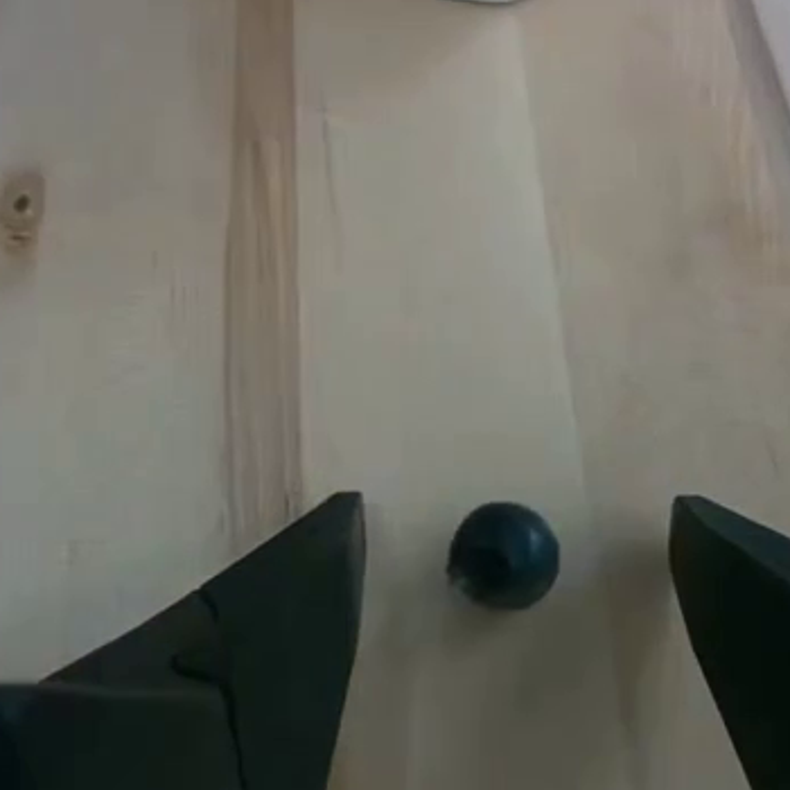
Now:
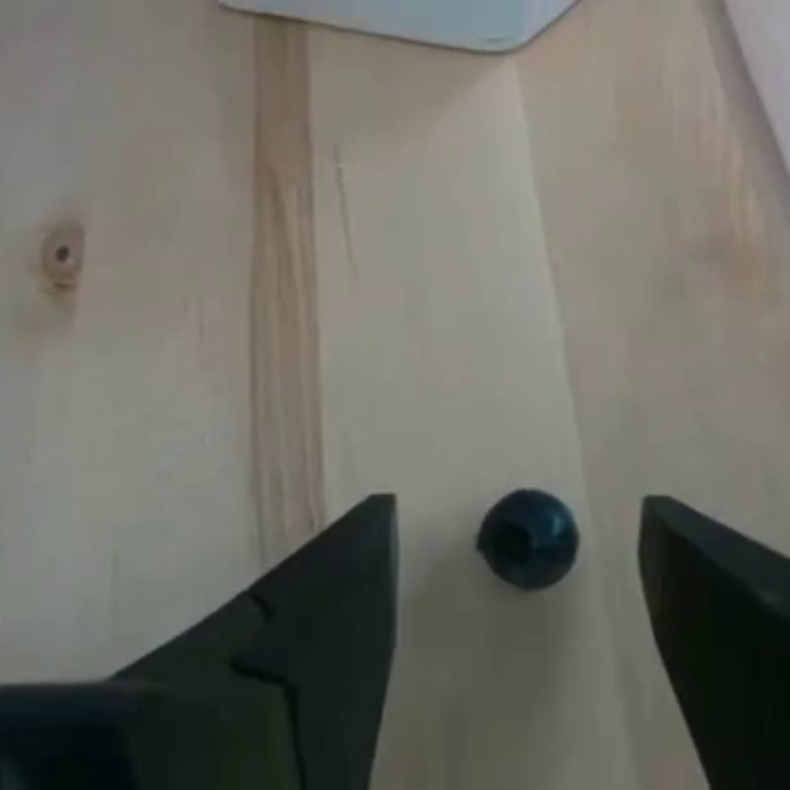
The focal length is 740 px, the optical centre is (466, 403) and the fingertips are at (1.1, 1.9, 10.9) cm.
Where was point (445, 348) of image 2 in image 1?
[435, 325]
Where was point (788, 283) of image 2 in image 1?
out of view
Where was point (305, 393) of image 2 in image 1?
[284, 364]
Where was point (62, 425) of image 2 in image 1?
[15, 395]
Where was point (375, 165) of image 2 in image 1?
[365, 120]
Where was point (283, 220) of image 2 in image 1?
[263, 172]
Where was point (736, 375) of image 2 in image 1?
[744, 355]
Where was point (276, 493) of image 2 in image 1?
[249, 473]
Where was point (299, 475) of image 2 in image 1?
[274, 454]
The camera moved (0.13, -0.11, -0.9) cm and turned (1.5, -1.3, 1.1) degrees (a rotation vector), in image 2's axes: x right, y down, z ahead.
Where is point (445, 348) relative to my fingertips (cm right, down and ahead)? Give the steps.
In image 1: (435, 325)
Lens distortion: small
With the camera's turn undone = (435, 325) rotated by (-1.5, 1.3, -1.1) degrees = (451, 345)
Parallax in x = 451 − 445 = 6 px, too small to triangulate
Estimated depth ≈ 13.5 cm
Right of the camera = (x − centre x) × depth / focal length = (445 − 466) × 13.5 / 740 = -0.4 cm
Down from the camera = (y − centre y) × depth / focal length = (348 − 403) × 13.5 / 740 = -1.0 cm
Offset = (right, down, depth) − fingertips = (-0.4, -1.0, 13.5) − (1.1, 1.9, 10.9) = (-1.5, -2.9, 2.6) cm
Is that point where the fingertips would close? no
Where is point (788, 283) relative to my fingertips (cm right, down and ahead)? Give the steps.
In image 1: out of view, so can't triangulate
Estimated depth ≈ 14.2 cm
Right of the camera = (x − centre x) × depth / focal length = (788 − 466) × 14.2 / 740 = 6.2 cm
Down from the camera = (y − centre y) × depth / focal length = (283 − 403) × 14.2 / 740 = -2.3 cm
Offset = (right, down, depth) − fingertips = (6.2, -2.3, 14.2) − (1.1, 1.9, 10.9) = (5.1, -4.2, 3.3) cm
Is that point where the fingertips would close? no
